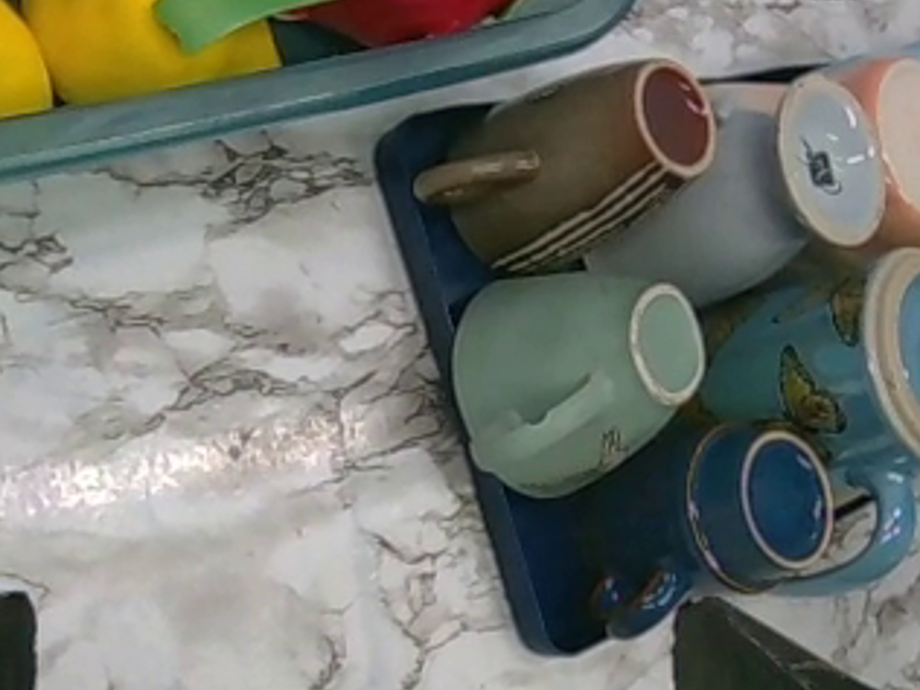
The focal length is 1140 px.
Give me the width of the mug @ x=595, y=149, please.
A) 2.2 inches
B) 1.1 inches

A)

Give me the longest visible dimension of the mug @ x=595, y=149.
A) 34.8 inches
B) 8.0 inches
C) 3.9 inches
D) 16.7 inches

C)

Camera-to-mug @ x=595, y=149 range?
A) 4.2 inches
B) 15.1 inches
C) 6.5 inches
D) 9.9 inches

B)

